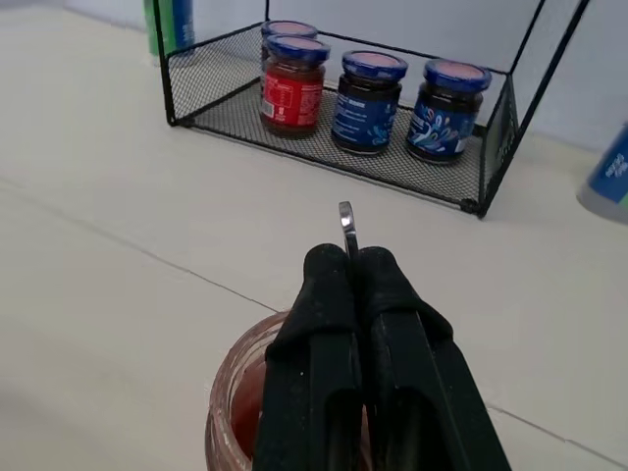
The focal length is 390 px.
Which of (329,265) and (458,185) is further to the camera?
(458,185)

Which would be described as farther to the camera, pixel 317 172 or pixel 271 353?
pixel 317 172

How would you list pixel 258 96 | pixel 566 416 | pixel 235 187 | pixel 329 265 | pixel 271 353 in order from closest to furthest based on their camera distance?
pixel 271 353, pixel 329 265, pixel 566 416, pixel 235 187, pixel 258 96

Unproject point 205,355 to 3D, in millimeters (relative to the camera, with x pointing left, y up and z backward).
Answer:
(50, -56, -186)

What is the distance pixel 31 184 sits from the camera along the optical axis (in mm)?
272

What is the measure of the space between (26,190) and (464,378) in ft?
1.01

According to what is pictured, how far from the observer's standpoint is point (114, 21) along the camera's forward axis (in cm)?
60.5

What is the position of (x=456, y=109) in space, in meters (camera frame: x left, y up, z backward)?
(-0.126, 0.111, -0.331)

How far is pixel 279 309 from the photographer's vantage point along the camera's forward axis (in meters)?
0.21

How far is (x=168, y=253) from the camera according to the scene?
9.29 inches

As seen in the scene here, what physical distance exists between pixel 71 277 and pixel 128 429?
0.10 meters

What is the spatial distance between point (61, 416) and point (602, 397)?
9.99 inches

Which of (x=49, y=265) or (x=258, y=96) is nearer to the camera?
(x=49, y=265)

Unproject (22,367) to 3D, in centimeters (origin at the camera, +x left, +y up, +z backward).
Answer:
(12.8, -5.7, -17.1)

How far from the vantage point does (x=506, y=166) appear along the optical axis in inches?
10.88

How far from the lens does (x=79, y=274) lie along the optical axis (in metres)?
0.22

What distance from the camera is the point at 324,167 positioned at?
0.34 metres

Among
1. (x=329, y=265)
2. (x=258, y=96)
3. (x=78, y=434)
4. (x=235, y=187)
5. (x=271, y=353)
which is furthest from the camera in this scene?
(x=258, y=96)

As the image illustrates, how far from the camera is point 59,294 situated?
203mm

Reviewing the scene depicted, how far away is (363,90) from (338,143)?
5.5cm

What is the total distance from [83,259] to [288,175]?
166 mm

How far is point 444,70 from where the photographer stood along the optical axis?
0.33 meters

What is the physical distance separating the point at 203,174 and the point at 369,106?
0.15 m
